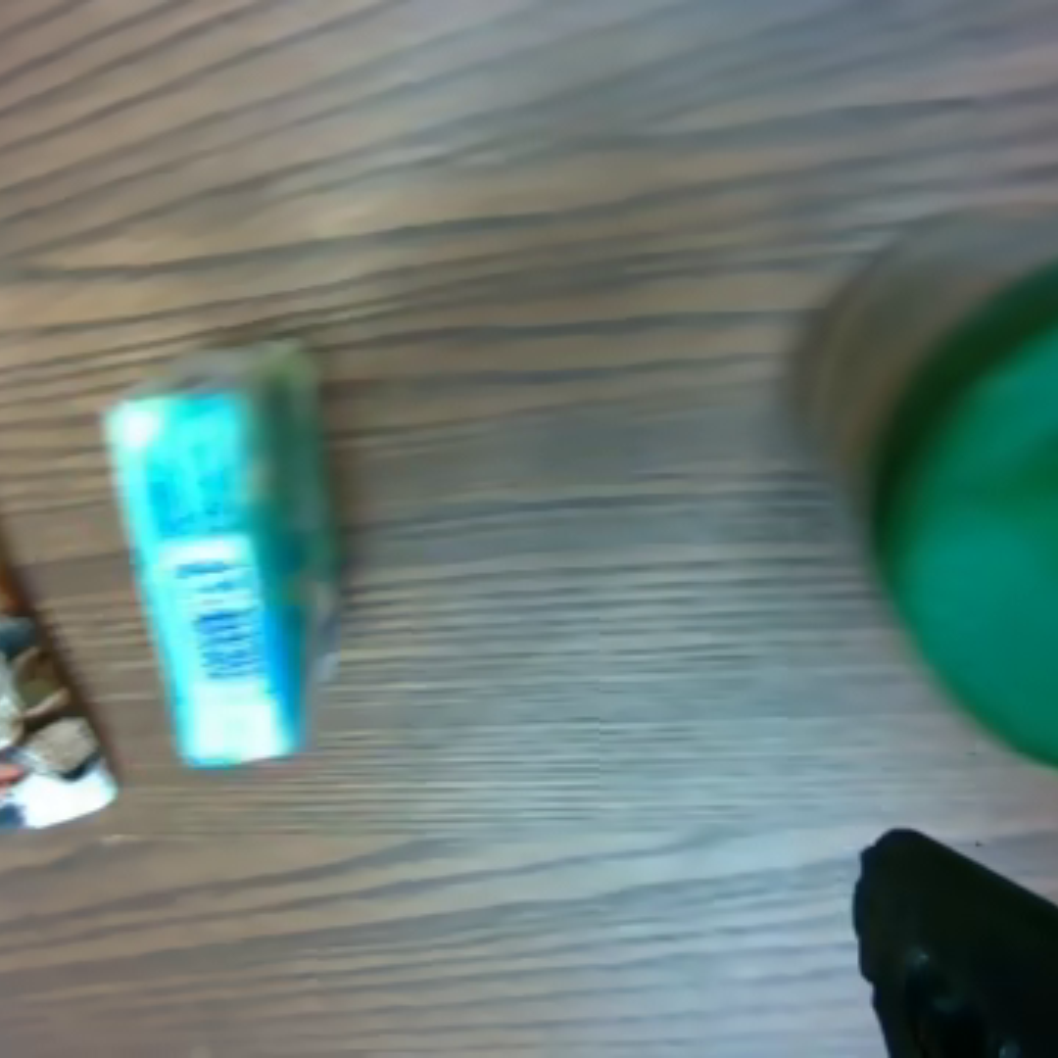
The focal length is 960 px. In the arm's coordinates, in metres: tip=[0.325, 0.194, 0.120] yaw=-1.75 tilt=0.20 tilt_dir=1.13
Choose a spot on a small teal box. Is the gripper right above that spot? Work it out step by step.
Small teal box: pixel (221, 574)
Where the gripper would land: (515, 475)
Error right in the image ≈ -0.049 m
Error up in the image ≈ -0.005 m
Image right, in the arm's axes = (cos(yaw), sin(yaw)) = (cos(-1.75), sin(-1.75)) = (-0.178, -0.984)
Image up, in the arm's axes = (-sin(yaw), cos(yaw)) = (0.984, -0.178)
Move = error right × image right + error up × image up = -0.049 × (-0.178, -0.984) + (-0.005) × (0.984, -0.178) = (0.004, 0.049) m
Target = tip + move = (0.325, 0.194) + (0.004, 0.049) = (0.329, 0.243) m
Distance to move = √(0.004² + 0.049²) = 0.049 m
Lined up (within 0.02 m)? 0.049 ≥ 0.02, so no
